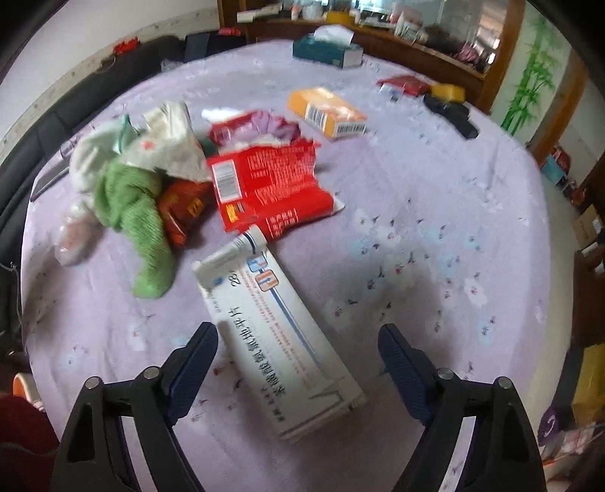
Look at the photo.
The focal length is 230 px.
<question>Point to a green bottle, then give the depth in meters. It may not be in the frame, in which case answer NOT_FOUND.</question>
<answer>NOT_FOUND</answer>
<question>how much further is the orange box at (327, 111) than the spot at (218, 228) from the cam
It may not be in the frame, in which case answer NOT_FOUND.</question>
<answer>Roughly 0.042 metres farther from the camera.</answer>
